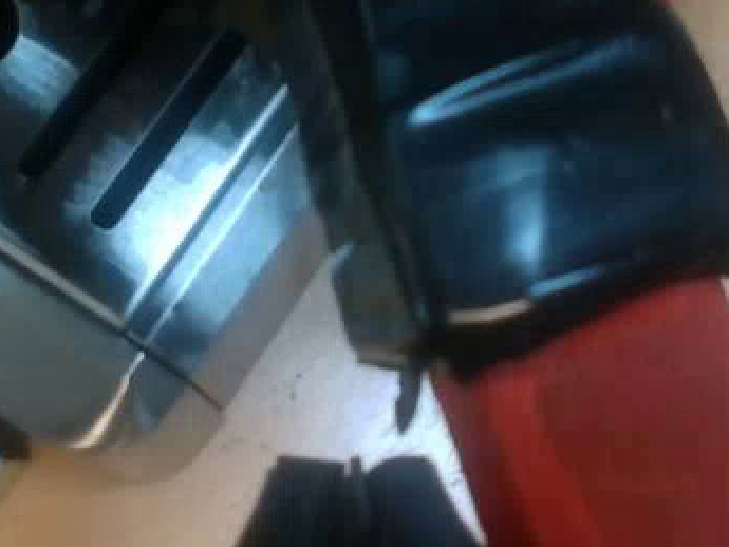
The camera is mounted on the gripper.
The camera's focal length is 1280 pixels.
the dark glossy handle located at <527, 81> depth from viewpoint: 3.7 inches
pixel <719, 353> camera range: 3.6 inches
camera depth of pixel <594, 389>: 3.5 inches
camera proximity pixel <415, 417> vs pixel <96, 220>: pixel <96, 220>
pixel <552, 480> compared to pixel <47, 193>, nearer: pixel <552, 480>
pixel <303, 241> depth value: 9.2 inches
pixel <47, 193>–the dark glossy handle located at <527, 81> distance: 5.6 inches
